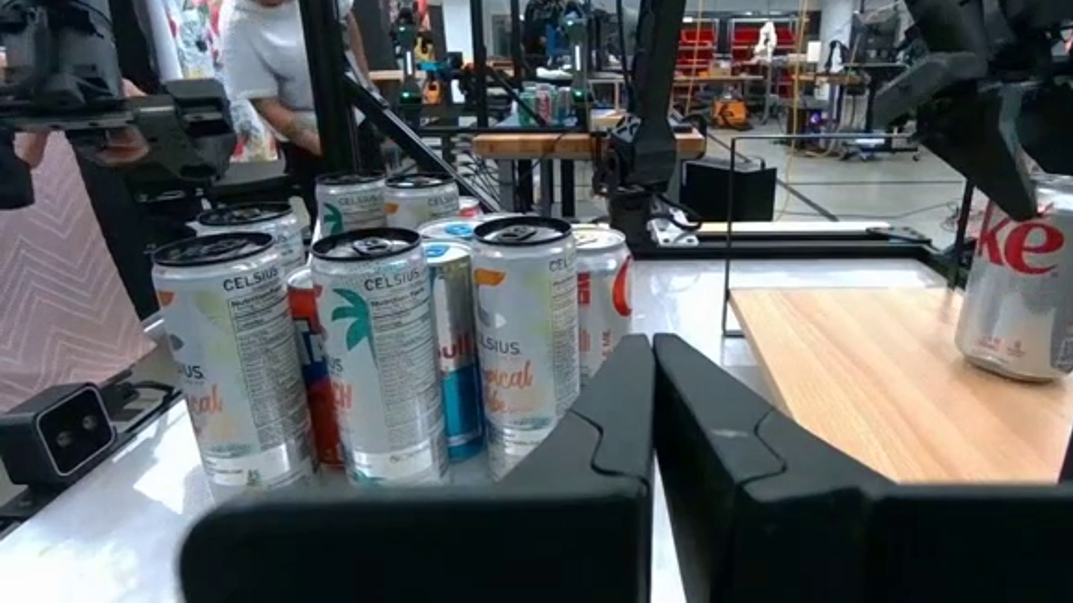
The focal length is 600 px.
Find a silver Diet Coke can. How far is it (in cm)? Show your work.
Location: (1036, 278)
Edges: (1011, 378), (1062, 177)
Size in pixels = √((1062 − 1011)² + (378 − 177)²) = 207 px
True size ≈ 12.9 cm
Distance from the camera = focal length × true size / size in pixels = 600 × 12.9 / 207 = 37.4 cm
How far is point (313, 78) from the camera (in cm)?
70.7
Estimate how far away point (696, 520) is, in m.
0.077
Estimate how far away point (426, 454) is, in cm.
33.1
